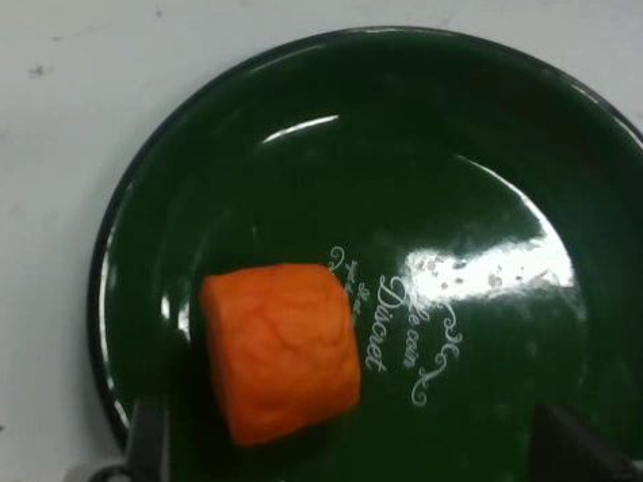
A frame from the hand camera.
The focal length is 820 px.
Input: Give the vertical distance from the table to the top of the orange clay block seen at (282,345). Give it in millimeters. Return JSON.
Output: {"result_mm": 58}
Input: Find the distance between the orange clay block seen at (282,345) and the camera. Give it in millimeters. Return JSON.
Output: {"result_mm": 268}
